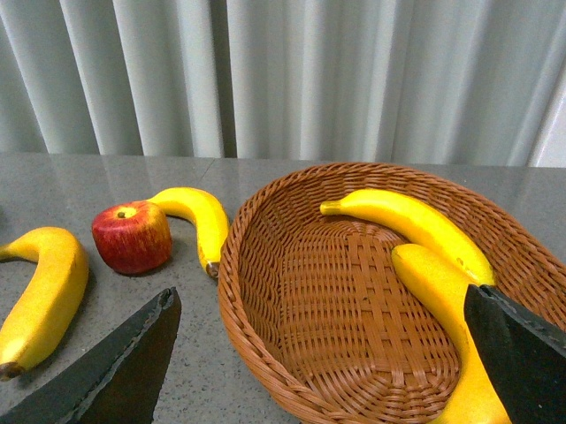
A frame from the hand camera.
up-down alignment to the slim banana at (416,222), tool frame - down: 12 centimeters
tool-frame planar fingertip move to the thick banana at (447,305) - right: 11 centimeters and down: 12 centimeters
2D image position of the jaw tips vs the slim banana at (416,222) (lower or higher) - lower
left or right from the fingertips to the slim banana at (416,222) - right
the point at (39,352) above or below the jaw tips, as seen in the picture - below
